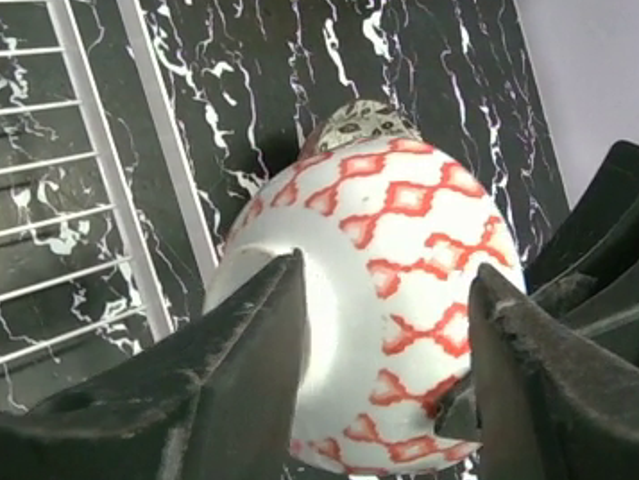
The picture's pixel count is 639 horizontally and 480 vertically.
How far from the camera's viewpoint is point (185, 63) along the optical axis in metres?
0.44

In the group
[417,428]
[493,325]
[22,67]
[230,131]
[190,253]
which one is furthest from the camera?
[230,131]

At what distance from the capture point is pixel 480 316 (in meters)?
0.12

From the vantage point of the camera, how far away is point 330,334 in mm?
191

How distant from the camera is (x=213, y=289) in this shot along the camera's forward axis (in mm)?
215

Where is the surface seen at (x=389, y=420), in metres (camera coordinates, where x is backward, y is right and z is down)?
(-0.194, 0.019, 0.049)

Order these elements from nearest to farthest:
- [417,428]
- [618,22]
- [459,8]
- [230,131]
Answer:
[417,428]
[230,131]
[459,8]
[618,22]

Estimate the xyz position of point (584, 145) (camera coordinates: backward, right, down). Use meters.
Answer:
(-0.758, 0.297, -0.105)

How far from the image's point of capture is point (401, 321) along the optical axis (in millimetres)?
188

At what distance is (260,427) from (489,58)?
0.63 m

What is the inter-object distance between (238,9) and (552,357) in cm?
42.9

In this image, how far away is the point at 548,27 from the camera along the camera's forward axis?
2.429 ft

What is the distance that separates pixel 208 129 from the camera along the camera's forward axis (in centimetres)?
44.9

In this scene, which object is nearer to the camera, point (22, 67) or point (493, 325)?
point (493, 325)

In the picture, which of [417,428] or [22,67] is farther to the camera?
[22,67]

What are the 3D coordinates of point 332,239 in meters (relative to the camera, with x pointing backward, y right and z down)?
(-0.198, 0.004, 0.000)

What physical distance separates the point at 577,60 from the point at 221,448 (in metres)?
0.75

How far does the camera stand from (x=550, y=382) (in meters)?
0.08

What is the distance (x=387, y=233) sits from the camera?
19.5 cm

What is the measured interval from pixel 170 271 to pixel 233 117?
0.362 feet

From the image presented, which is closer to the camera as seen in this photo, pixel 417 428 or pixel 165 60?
pixel 417 428

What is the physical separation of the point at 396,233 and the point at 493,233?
0.107ft

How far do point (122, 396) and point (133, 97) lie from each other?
1.186 feet
